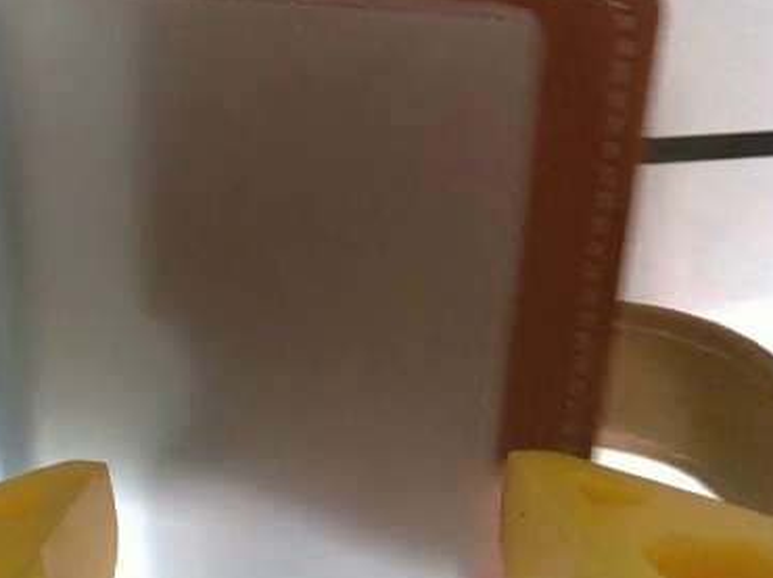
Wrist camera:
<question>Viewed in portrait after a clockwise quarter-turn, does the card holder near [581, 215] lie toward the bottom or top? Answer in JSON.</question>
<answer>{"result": "bottom"}</answer>
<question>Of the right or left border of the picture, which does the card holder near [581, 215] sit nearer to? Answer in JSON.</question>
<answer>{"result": "right"}</answer>
